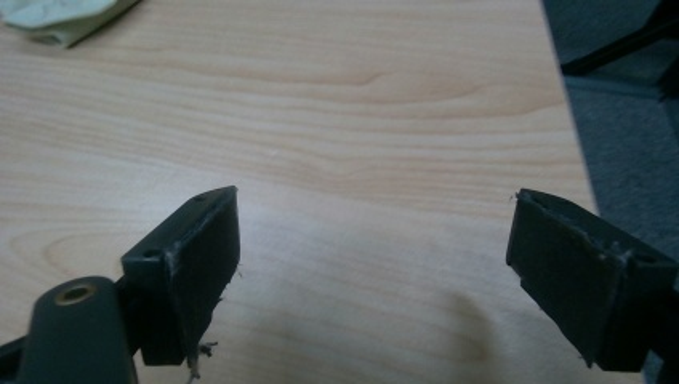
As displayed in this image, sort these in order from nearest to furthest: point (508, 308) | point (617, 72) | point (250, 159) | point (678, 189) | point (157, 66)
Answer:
point (508, 308) < point (250, 159) < point (157, 66) < point (678, 189) < point (617, 72)

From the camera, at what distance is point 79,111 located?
6.91 inches

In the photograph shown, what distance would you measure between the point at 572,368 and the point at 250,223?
0.115m

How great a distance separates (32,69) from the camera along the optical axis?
198mm

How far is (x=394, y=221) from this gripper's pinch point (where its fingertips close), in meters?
0.024

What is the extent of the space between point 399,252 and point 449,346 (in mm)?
34

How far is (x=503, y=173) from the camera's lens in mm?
146

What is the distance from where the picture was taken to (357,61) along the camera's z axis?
19.6 cm

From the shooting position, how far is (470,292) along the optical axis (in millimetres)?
116

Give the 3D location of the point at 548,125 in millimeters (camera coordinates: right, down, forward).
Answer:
(98, -31, 163)

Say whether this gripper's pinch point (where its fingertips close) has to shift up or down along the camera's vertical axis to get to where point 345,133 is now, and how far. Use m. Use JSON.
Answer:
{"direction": "up", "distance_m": 0.033}

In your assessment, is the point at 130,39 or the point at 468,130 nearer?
the point at 468,130

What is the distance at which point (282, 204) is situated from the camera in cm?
13.8

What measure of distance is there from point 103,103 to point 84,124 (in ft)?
0.052

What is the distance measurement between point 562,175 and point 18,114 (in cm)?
26.0

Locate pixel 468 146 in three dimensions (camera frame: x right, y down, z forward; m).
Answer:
(0.058, -0.020, 0.156)

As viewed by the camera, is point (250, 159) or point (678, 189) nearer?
point (250, 159)

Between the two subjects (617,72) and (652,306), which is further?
(617,72)

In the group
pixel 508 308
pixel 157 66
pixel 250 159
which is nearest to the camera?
pixel 508 308

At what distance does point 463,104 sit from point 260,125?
0.329ft

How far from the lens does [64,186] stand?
146mm

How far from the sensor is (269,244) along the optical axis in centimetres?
12.8

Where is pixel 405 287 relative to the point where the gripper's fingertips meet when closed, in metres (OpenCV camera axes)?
(0.014, 0.026, 0.005)

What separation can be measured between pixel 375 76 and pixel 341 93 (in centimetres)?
2.4

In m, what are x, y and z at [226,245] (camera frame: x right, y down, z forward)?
(-0.028, 0.013, 0.086)

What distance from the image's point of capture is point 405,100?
6.92 inches

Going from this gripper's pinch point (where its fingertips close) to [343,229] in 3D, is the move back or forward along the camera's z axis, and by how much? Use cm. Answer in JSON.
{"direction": "forward", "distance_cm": 1.9}
